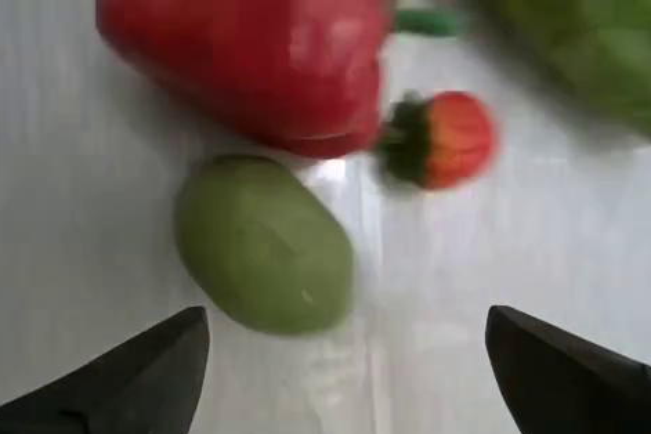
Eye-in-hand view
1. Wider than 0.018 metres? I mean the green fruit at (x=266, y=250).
yes
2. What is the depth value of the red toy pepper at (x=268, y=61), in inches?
4.0 inches, roughly.
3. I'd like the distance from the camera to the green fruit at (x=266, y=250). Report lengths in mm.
The camera is 129 millimetres from the green fruit at (x=266, y=250).
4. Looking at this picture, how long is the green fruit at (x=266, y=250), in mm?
Somewhere around 64 millimetres.
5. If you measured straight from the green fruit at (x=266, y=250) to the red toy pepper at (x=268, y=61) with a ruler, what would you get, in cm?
Close to 5.1 centimetres.
